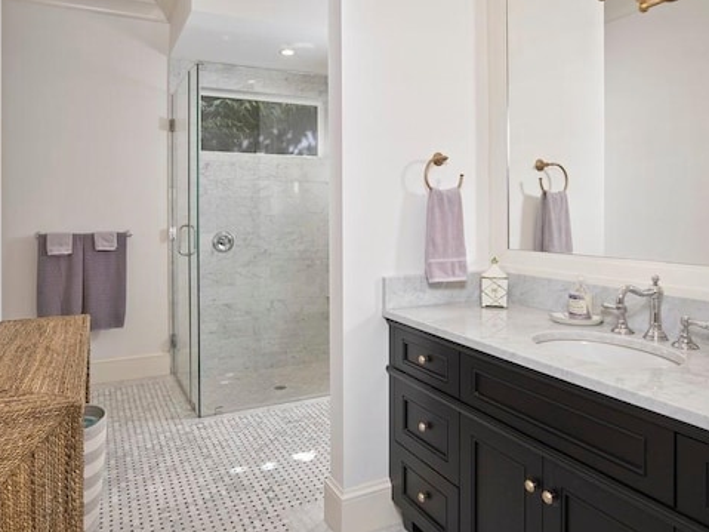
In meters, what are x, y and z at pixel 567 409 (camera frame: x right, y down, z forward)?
(0.53, 0.35, 1.29)

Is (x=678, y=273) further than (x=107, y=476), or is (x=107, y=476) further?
(x=107, y=476)

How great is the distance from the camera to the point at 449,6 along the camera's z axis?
212cm

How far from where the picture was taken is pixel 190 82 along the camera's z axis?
3249 millimetres

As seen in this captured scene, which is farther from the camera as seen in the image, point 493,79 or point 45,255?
point 45,255

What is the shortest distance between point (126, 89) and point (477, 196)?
8.90ft

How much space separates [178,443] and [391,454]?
1.31 m

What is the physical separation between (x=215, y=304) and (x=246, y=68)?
1717mm

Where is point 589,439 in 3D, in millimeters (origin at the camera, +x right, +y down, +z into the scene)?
(555, 406, 1241)

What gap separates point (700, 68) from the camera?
1.54 metres

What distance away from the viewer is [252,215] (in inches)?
142

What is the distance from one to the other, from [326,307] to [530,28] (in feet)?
7.52

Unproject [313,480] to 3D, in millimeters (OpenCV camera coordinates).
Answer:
(-190, 973, 2386)

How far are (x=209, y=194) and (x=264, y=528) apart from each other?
211 centimetres

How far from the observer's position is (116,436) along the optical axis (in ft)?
9.30

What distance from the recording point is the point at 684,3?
61.4 inches

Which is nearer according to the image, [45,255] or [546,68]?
[546,68]

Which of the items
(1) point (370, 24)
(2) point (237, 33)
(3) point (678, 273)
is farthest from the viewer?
(2) point (237, 33)

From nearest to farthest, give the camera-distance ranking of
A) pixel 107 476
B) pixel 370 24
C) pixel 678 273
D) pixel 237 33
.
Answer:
pixel 678 273 < pixel 370 24 < pixel 107 476 < pixel 237 33

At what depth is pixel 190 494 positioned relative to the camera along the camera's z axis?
2.27m

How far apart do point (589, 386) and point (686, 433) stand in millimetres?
214

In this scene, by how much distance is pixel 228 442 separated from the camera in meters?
2.79

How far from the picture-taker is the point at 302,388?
11.5 feet
